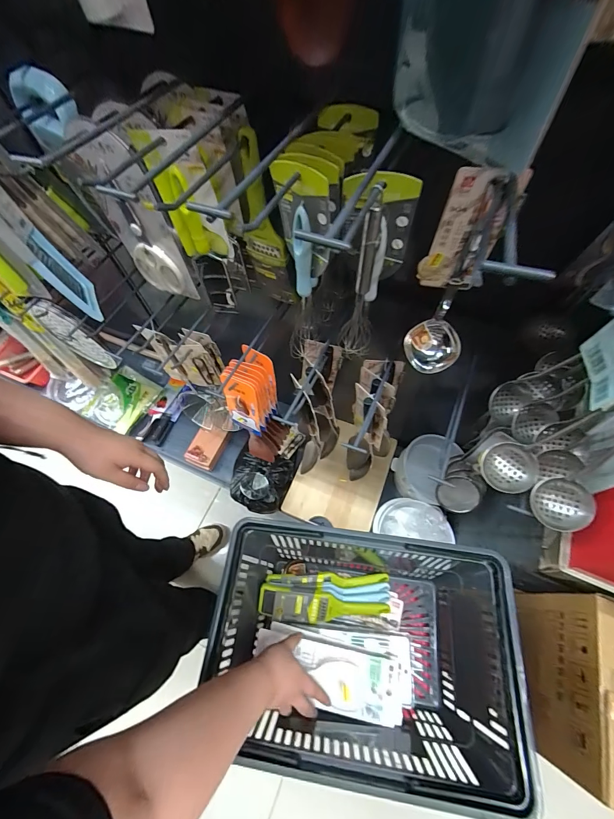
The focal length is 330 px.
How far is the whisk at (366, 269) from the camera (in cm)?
43.2
